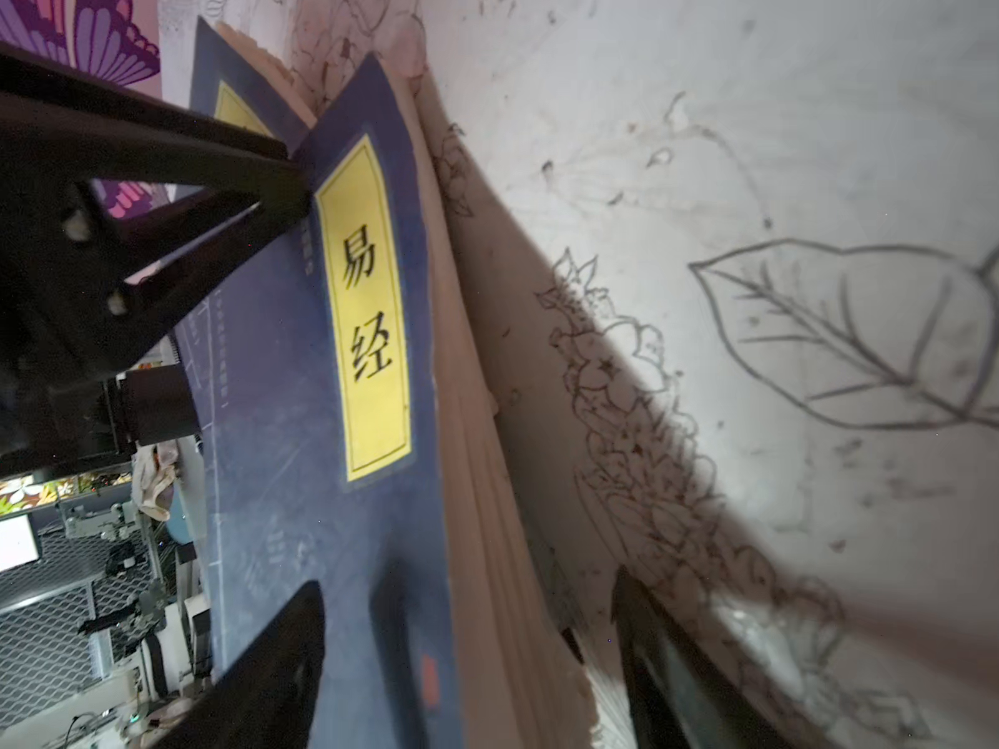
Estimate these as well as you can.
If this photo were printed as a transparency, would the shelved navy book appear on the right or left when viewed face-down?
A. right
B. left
A
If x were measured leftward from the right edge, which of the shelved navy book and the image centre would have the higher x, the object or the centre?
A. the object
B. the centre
A
